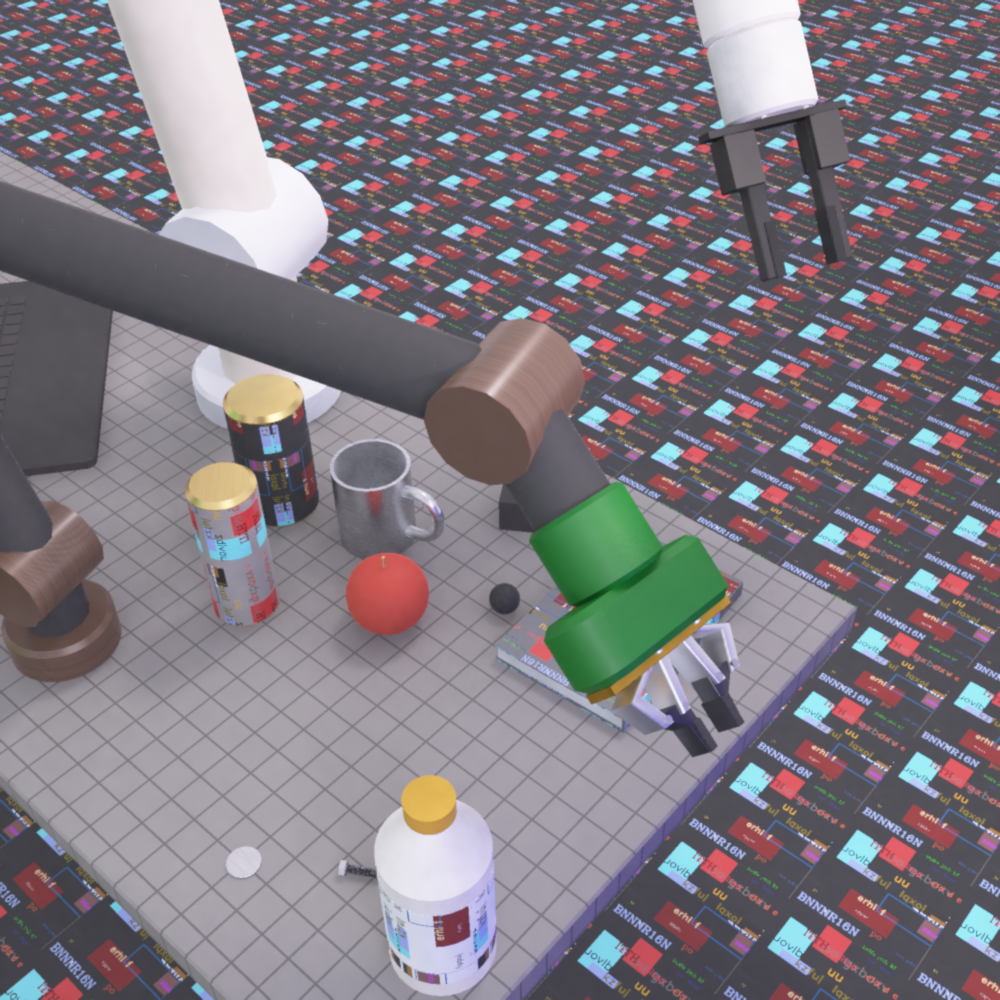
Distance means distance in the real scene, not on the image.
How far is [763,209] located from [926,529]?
46.93 inches

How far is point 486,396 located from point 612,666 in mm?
154

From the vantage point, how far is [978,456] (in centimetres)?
209.2

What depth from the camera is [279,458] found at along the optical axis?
1.027m

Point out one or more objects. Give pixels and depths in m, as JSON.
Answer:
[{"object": "can", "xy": [274, 445], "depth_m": 1.017}]

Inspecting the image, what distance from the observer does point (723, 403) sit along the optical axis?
7.257 ft

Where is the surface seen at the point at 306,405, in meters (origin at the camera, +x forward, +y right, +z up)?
(1.170, -0.182, 0.089)

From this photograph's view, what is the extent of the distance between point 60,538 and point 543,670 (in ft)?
1.212

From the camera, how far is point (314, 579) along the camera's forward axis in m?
1.034

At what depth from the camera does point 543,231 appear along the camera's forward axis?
8.755ft

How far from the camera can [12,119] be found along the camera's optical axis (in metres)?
3.126

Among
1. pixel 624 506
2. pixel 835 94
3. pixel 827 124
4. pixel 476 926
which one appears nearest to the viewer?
pixel 624 506

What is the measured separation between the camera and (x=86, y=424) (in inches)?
46.24

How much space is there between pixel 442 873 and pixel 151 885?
247mm

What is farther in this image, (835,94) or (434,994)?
(835,94)

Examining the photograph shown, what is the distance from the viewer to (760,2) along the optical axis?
865mm

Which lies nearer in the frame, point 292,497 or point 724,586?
point 724,586

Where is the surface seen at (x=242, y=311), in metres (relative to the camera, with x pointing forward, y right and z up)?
(0.685, -0.142, 0.104)
